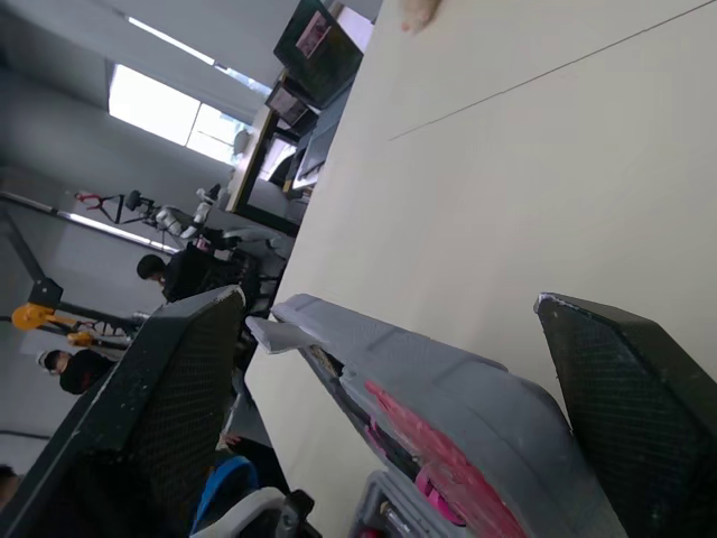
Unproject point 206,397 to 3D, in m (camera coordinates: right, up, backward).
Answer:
(-0.027, -0.022, -0.078)

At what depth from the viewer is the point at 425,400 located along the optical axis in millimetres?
81

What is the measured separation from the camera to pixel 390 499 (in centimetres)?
26.9

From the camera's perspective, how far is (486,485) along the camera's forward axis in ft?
0.240

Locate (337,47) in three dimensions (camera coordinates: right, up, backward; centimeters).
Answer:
(-5.4, 58.0, -113.2)

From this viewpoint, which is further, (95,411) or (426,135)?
(426,135)

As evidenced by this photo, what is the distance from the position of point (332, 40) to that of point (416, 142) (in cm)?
83.5

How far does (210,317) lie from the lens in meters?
0.081

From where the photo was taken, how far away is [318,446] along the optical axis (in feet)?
1.385

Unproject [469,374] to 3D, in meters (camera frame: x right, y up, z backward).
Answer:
(0.021, -0.020, -0.083)

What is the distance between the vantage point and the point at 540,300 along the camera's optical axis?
0.310 feet

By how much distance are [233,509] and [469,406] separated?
199 mm

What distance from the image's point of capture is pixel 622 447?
0.068m

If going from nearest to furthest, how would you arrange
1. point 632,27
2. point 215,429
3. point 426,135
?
point 215,429 < point 632,27 < point 426,135

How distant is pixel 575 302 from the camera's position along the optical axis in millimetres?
84

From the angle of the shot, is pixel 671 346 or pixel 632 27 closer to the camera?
pixel 671 346

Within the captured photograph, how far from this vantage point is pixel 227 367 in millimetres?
90

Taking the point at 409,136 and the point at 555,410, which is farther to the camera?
the point at 409,136

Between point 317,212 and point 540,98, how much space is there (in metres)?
0.454

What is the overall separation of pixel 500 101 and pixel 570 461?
0.309 metres

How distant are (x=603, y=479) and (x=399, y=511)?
0.716 ft

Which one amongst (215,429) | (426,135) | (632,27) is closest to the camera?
(215,429)

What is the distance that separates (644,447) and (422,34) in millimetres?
564
